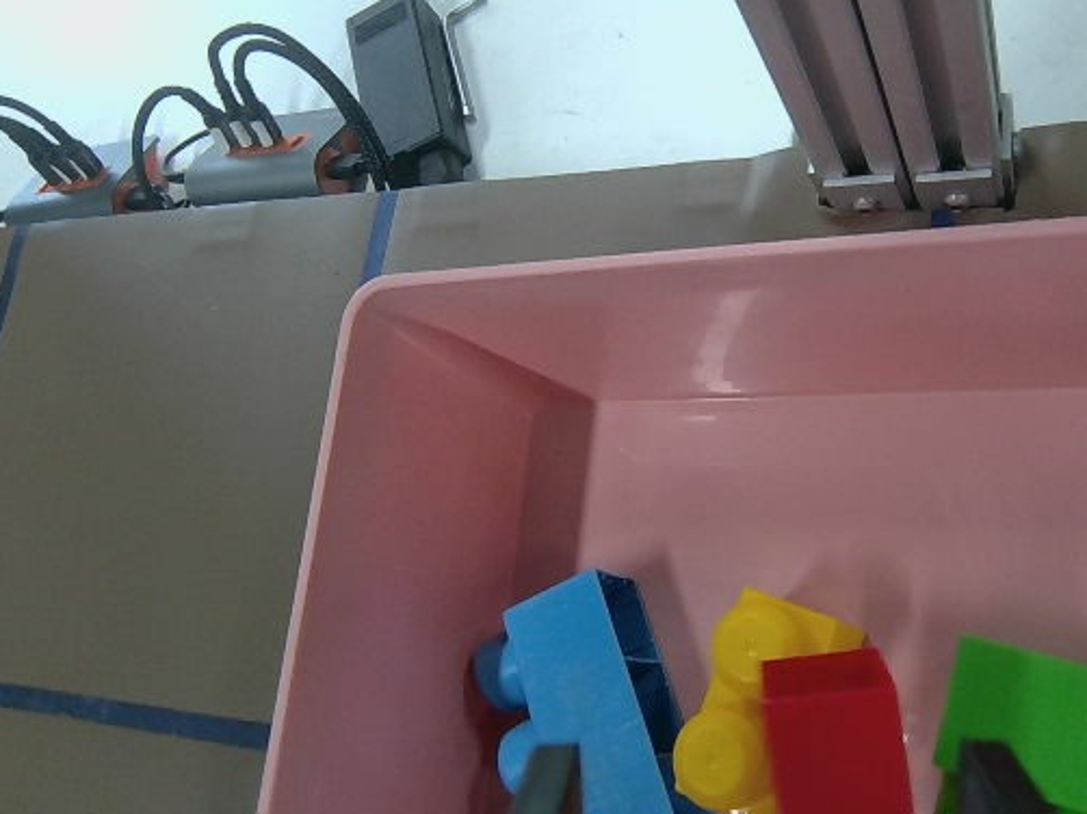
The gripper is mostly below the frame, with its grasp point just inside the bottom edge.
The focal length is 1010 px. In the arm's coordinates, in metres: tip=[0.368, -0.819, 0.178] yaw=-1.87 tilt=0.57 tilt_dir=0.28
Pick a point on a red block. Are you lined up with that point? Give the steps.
Red block: pixel (834, 739)
Spot straight below the gripper: (866, 794)
Error right in the image ≈ -0.005 m
Error up in the image ≈ 0.012 m
Image right, in the arm's axes = (cos(yaw), sin(yaw)) = (cos(-1.87), sin(-1.87)) = (-0.295, -0.956)
Image up, in the arm's axes = (-sin(yaw), cos(yaw)) = (0.956, -0.295)
Move = error right × image right + error up × image up = -0.005 × (-0.295, -0.956) + 0.012 × (0.956, -0.295) = (0.013, 0.001) m
Goal = tip + move = (0.368, -0.819) + (0.013, 0.001) = (0.381, -0.818) m
Distance to move = √(0.013² + 0.001²) = 0.013 m
Lined up (within 0.02 m)? 0.013 < 0.02, so yes
